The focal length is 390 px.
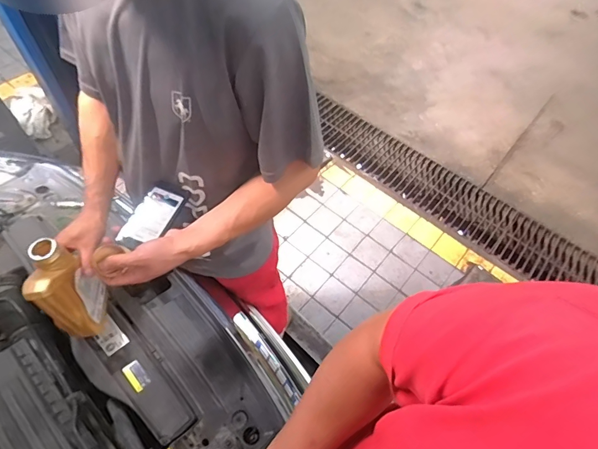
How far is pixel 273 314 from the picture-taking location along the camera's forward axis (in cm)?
136.9

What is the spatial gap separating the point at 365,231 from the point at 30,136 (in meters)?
1.985

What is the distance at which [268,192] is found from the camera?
0.659m

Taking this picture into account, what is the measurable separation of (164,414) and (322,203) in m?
1.550

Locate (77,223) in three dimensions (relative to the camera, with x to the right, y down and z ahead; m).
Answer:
(-0.429, -0.003, 0.779)

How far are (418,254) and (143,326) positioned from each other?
4.871 feet

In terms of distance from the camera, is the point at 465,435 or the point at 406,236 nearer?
the point at 465,435

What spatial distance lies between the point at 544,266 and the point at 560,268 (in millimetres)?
82

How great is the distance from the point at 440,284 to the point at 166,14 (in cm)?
174.6

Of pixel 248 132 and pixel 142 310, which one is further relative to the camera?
pixel 142 310

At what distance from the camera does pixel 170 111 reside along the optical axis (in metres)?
0.592

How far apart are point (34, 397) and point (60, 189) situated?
0.567 meters

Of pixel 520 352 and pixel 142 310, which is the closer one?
pixel 520 352

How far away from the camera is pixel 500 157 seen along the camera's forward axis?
2.585 metres

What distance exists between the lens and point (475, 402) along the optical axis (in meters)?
0.236

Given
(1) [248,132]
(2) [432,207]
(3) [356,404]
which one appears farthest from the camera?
(2) [432,207]

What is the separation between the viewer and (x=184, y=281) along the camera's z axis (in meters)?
0.950

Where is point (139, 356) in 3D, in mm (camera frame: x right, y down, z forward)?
(-326, 271, 815)

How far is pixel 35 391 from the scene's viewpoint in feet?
2.501

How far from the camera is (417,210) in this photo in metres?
2.164

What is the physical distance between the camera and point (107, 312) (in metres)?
0.866

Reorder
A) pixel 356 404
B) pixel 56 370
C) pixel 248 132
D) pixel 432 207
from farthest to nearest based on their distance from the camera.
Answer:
pixel 432 207, pixel 56 370, pixel 248 132, pixel 356 404

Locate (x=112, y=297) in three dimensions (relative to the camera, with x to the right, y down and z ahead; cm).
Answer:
(-41.4, 16.3, 89.1)
